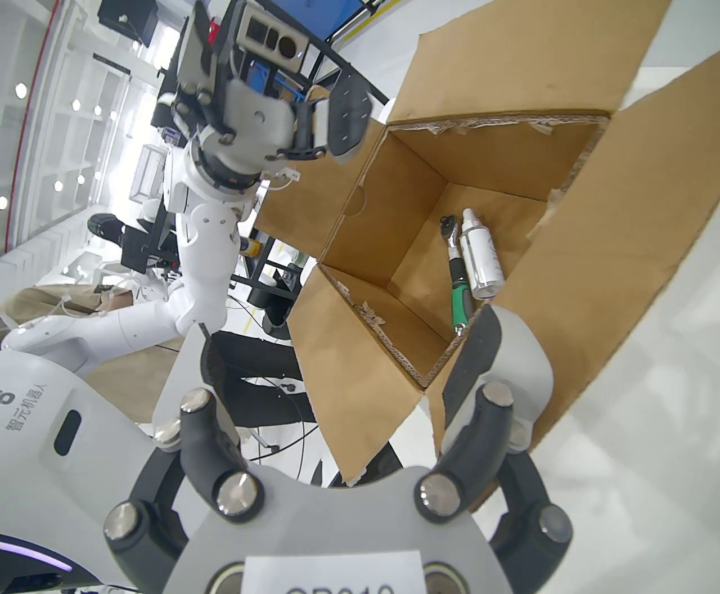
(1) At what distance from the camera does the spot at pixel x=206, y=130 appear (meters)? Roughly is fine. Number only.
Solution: 0.21
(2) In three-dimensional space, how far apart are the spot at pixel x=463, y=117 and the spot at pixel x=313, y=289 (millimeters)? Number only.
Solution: 303
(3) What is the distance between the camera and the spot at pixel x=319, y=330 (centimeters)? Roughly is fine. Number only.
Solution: 38
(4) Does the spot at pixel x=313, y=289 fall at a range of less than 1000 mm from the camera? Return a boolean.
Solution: true
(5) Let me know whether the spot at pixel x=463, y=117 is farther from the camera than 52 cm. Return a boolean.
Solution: false
